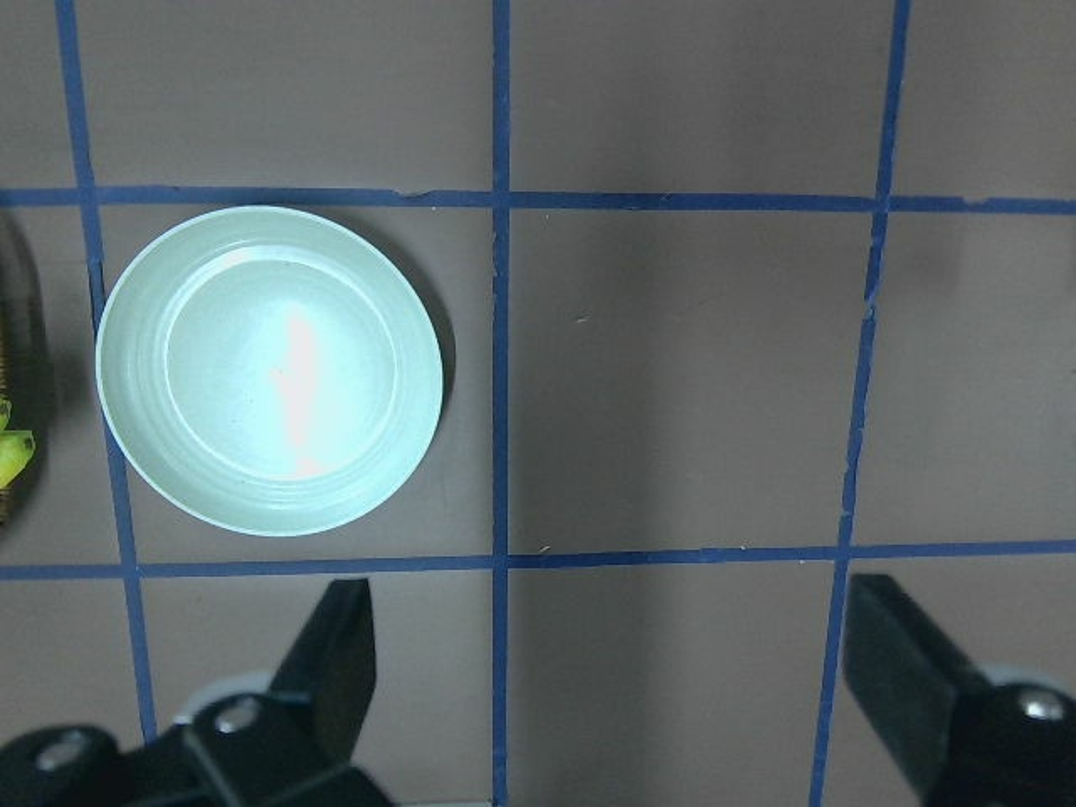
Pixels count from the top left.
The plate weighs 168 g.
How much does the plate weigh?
The plate weighs 168 g.
Compared to 20 inches, is the mint-green plate at [271, 367] wider? Yes or no?
No.
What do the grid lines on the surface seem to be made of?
The grid lines seem to be made of strips of tape.
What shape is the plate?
The plate is round.
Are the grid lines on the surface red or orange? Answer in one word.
Blue
i need the depth for the mint-green plate at [271, 367]
Round it.
19 inches.
